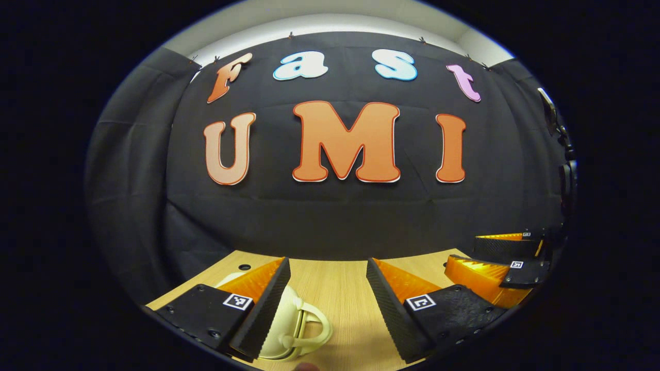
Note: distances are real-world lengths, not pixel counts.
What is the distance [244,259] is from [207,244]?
10.60 inches

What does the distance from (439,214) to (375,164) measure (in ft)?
1.200

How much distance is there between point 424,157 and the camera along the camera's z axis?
530 mm

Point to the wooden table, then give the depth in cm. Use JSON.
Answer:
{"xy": [341, 298], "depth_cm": 41.8}

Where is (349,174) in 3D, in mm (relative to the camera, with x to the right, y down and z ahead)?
(65, -52, 549)

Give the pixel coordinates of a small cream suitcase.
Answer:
(290,320)

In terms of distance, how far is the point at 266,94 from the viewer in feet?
1.691

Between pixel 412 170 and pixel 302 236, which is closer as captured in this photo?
pixel 412 170

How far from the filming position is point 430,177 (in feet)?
1.778

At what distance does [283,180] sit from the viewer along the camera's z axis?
0.565 m

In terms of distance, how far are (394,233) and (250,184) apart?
1.969 feet

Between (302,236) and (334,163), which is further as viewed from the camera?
(302,236)

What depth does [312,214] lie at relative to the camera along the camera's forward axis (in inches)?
23.18

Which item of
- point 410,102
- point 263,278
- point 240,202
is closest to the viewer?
point 263,278

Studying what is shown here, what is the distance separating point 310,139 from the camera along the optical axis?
0.526 m

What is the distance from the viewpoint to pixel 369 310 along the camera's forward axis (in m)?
0.347

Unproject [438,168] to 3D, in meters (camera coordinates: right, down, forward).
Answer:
(0.414, -0.089, 0.531)

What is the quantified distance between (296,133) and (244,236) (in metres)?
0.544

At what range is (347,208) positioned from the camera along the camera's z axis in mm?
578
